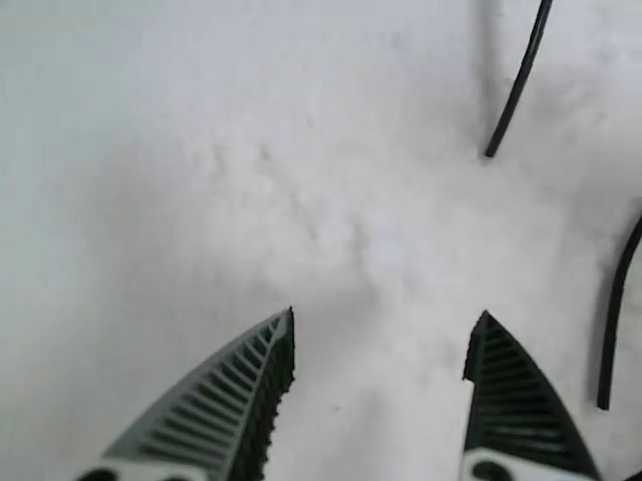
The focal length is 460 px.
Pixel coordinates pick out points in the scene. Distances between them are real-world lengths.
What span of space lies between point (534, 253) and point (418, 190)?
42mm

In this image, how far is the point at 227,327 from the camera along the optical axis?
6.33 inches

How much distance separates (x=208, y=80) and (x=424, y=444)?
0.491ft

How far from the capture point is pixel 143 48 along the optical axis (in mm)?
183

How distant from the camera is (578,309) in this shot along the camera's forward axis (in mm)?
143

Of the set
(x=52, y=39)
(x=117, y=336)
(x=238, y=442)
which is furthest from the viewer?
(x=52, y=39)

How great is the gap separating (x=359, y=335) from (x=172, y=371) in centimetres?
6.8

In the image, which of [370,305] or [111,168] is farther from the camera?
[111,168]

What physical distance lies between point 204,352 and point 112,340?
36 millimetres

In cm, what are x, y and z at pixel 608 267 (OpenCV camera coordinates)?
(9.3, 1.0, 14.3)

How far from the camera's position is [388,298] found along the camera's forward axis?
15.3 centimetres

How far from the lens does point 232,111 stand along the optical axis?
6.78 inches

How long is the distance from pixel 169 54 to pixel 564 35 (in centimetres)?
14.3

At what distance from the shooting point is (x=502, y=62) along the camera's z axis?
15.6 centimetres

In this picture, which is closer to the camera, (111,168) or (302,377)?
(302,377)

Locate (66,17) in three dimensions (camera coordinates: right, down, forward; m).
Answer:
(-0.102, -0.091, 0.191)

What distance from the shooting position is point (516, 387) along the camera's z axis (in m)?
0.09

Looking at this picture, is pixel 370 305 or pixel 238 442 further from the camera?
pixel 370 305

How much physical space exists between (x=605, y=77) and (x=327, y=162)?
0.312 ft

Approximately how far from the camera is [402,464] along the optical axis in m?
0.14

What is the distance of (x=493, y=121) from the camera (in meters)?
0.15

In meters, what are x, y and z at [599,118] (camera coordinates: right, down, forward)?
(0.094, -0.038, 0.149)

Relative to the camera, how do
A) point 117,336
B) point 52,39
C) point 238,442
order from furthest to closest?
point 52,39 → point 117,336 → point 238,442
